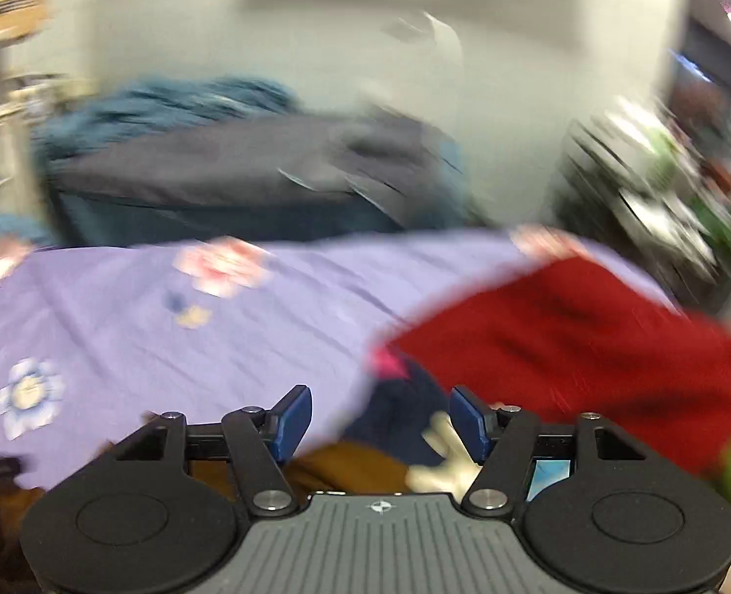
Operator: How far does pixel (594, 52) lie from the point of view of this shot? Report lengths in cm.
Robot: Close to 92.0 cm.
Operator: How far does pixel (175, 228) lie from the point of view of this shot? Report lengths in cm.
Robot: Close to 100.7 cm.
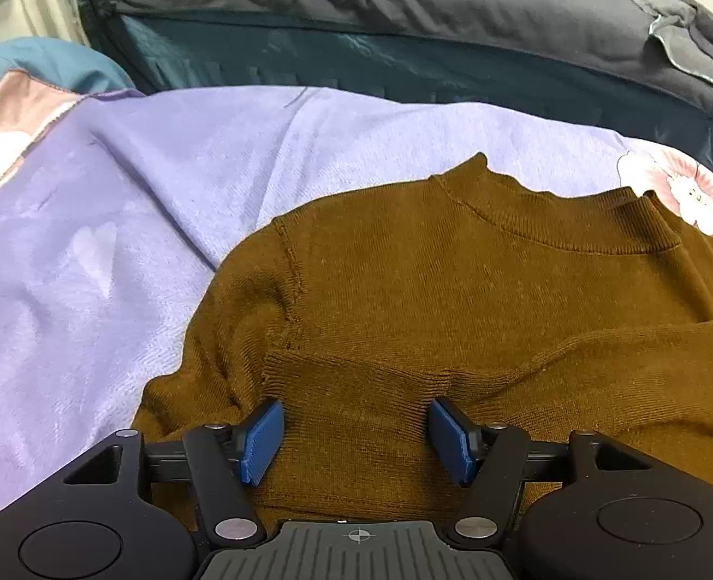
Operator: How far does pixel (662, 80) lie from the point of view of this shot? Report lengths in cm.
Robot: Close to 37.4 cm.
Operator: How far does pixel (144, 9) lie from the point of view of this shot? Report lengths in cm.
Robot: Close to 64.5 cm.
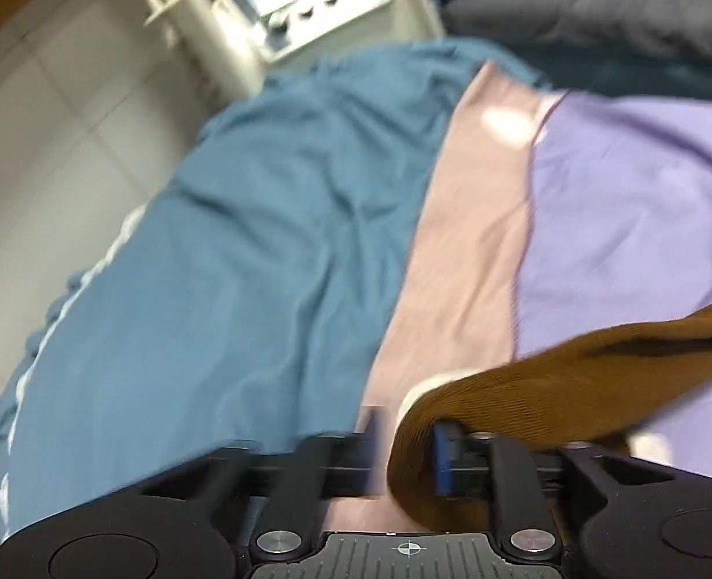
Operator: How far does pixel (263, 85) lie from the point of view of this shot? Report lengths in cm.
Robot: Close to 56.8 cm.
Operator: How far does pixel (158, 213) lie from the point of view of this shot? Report lengths in cm.
Robot: Close to 46.4 cm.
